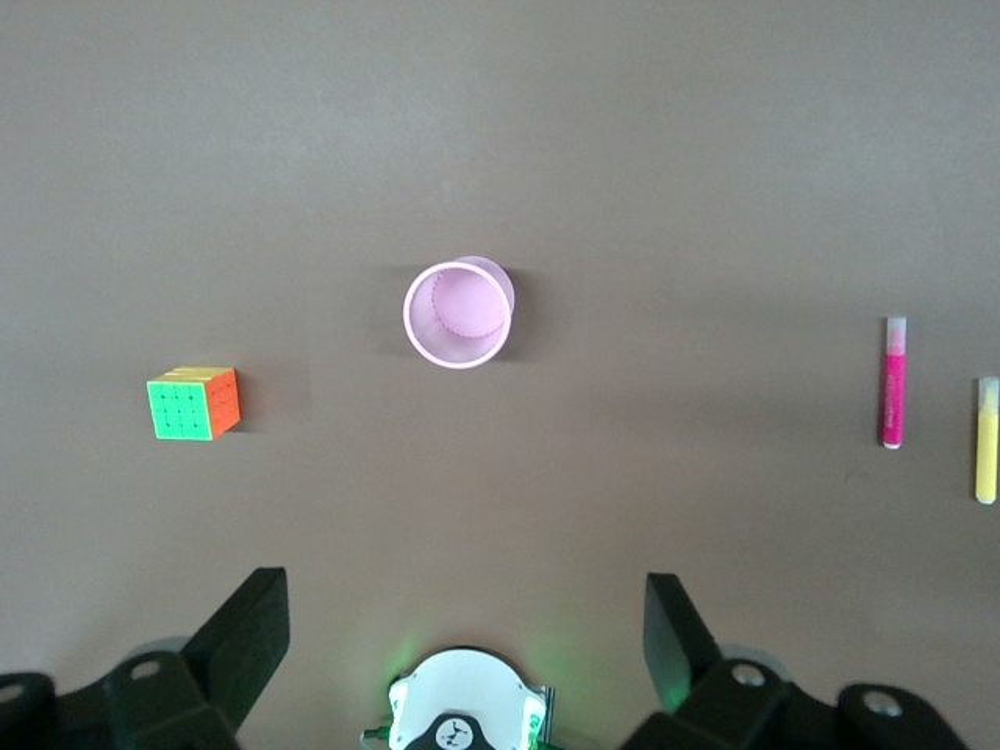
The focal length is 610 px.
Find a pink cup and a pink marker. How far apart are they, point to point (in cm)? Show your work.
Pink cup: pixel (460, 303), depth ≈ 59.1 cm
Pink marker: pixel (894, 394), depth ≈ 58.2 cm
Difference in the image plane ≈ 43.0 cm
Depth difference = 59.1 - 58.2 = 0.9 cm
Distance = √(difference in the image plane² + depth difference²) = √(43.0² + 0.9²) = 43.0 cm
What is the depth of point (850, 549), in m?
0.64
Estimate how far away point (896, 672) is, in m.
0.68
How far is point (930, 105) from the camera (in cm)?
51.7
